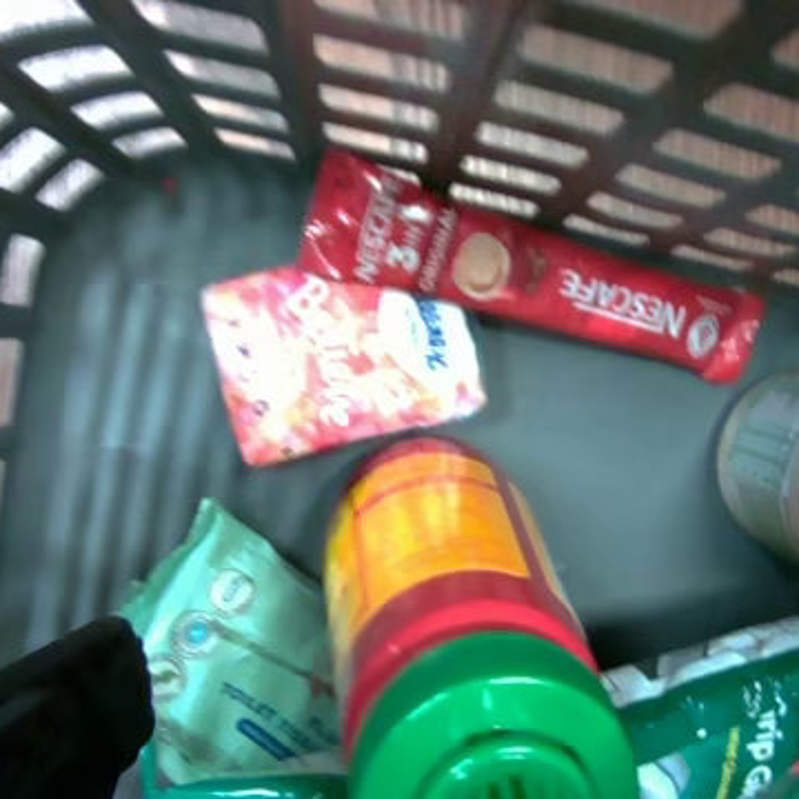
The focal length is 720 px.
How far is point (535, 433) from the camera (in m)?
0.25
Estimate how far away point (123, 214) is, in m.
0.22
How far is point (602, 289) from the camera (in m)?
0.22
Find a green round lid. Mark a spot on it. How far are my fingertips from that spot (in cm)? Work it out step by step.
Where the fingertips would meet: at (485, 655), depth ≈ 9.5 cm
Green round lid: at (493, 724), depth ≈ 9.5 cm
Forward = object depth - fingertip depth = 9.5 - 9.5 = 0.0 cm
Right of the fingertips ≈ 0.1 cm
Down from the fingertips ≈ 0.9 cm
Distance = √(forward² + right² + down²) = √(0.0² + 0.1² + 0.9²) = 0.9 cm
